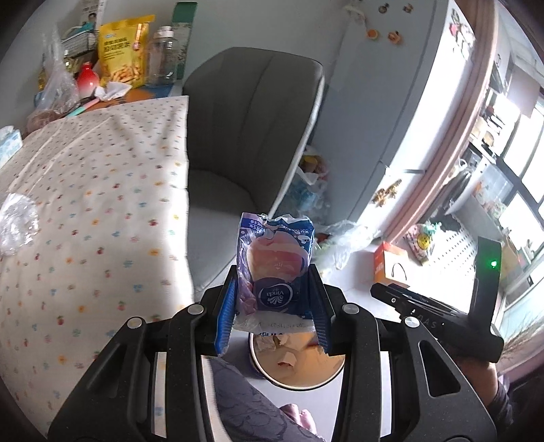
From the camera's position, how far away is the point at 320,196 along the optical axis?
100.5cm

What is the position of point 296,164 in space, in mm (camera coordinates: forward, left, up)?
(515, -62, 135)

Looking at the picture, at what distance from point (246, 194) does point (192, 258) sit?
289mm

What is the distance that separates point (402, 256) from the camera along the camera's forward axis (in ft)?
3.518

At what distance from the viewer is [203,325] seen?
0.231ft

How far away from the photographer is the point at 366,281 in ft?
3.429

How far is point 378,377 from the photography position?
0.041 m

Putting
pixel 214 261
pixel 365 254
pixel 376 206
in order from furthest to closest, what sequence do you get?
1. pixel 365 254
2. pixel 376 206
3. pixel 214 261

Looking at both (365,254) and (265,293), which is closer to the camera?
(265,293)

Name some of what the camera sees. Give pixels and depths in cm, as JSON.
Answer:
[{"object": "dotted cloth", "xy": [95, 204], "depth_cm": 16.1}, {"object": "blue Vinda tissue packet", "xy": [275, 258], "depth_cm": 11.4}, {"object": "round white bin", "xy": [292, 386], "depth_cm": 35.6}]

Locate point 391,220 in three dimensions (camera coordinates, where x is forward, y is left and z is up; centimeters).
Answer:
(115.5, -74.3, -1.5)

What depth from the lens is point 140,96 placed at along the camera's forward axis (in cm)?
44.0

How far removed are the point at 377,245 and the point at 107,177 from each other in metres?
1.408

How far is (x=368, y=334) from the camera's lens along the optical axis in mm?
60

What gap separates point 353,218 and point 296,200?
29.6 cm

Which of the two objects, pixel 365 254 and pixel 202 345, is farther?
pixel 365 254

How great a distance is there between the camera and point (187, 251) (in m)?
0.483

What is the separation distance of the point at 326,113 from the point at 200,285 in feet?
3.357
